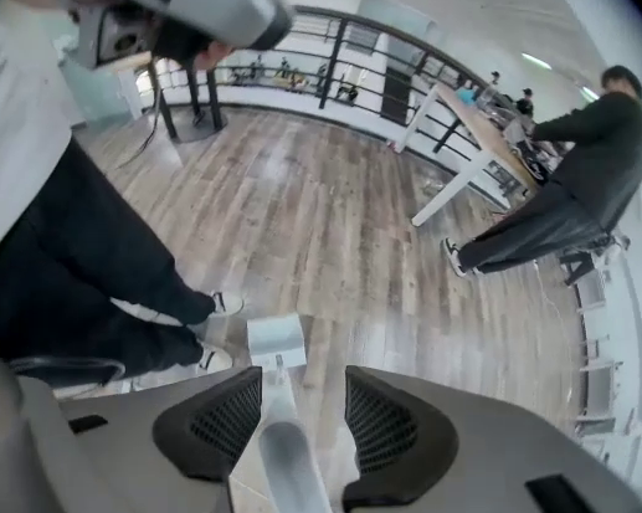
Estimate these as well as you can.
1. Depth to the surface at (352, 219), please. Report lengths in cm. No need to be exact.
120 centimeters
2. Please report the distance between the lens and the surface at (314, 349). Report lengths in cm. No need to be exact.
82 centimeters
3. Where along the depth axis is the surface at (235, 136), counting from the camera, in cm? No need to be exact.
131 centimeters
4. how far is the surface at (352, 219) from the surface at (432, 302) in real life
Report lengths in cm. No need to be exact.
75 centimeters
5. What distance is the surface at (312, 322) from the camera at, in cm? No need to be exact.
87 centimeters
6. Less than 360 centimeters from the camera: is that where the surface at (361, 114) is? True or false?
True
